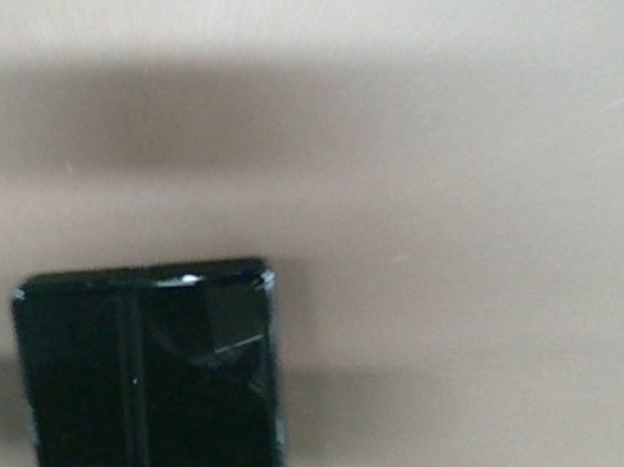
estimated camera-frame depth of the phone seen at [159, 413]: 18.9 cm.
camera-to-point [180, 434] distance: 19.1 cm.
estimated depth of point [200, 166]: 18.6 cm.
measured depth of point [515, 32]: 18.5 cm.
